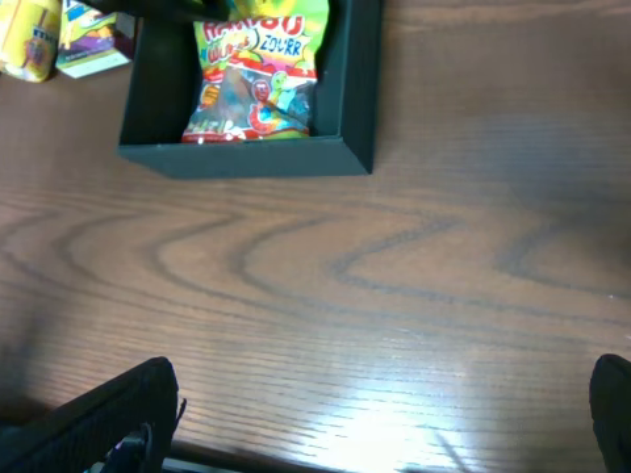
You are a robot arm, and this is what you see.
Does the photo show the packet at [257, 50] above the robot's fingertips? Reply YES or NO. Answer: YES
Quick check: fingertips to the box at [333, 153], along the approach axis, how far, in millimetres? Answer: 249
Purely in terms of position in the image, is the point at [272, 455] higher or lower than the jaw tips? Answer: lower
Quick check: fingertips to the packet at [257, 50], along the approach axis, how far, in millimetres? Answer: 358
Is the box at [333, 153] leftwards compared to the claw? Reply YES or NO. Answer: YES
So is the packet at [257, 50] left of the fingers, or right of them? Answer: left
